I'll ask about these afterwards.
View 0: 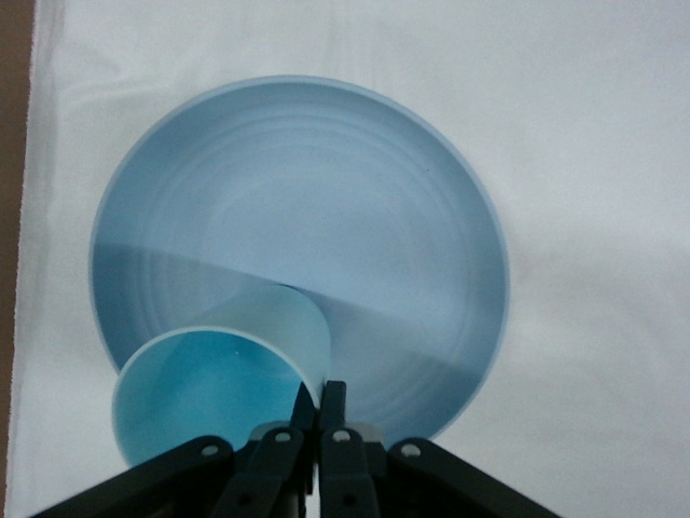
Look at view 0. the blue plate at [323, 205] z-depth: 20.2 centimetres
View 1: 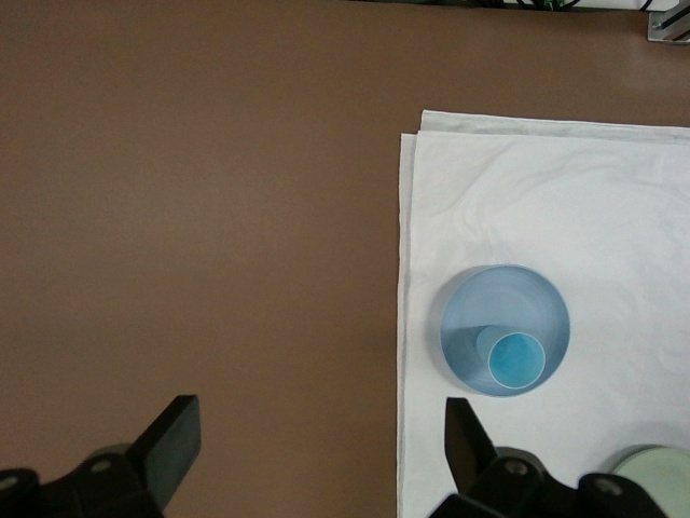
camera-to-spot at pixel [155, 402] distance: 62.4 centimetres
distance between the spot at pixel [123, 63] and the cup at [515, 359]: 70.5 centimetres
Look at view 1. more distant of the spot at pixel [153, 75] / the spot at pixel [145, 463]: the spot at pixel [153, 75]
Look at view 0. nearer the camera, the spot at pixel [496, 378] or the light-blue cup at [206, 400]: the light-blue cup at [206, 400]
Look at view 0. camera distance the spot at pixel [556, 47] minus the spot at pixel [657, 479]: -5.6 centimetres
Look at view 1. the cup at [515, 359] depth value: 58.9 centimetres
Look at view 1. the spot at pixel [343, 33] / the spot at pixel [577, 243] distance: 47.1 centimetres
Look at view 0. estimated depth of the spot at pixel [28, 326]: 22.9 centimetres
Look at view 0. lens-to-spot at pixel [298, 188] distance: 20.1 centimetres
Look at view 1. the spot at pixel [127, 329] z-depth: 61.8 centimetres
